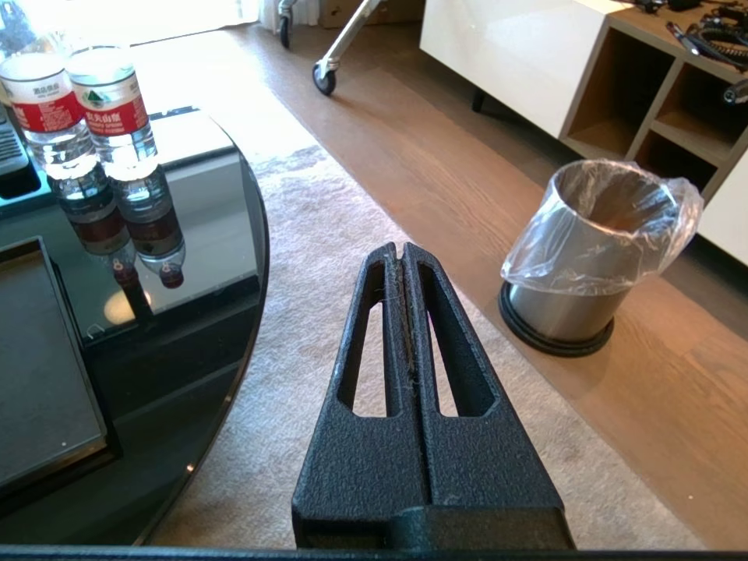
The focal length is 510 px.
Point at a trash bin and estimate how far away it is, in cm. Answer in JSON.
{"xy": [590, 256], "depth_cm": 77.9}
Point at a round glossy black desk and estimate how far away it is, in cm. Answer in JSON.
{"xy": [199, 195], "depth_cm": 55.1}
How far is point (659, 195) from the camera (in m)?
0.838
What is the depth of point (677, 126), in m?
1.033
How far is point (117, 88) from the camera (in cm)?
48.3
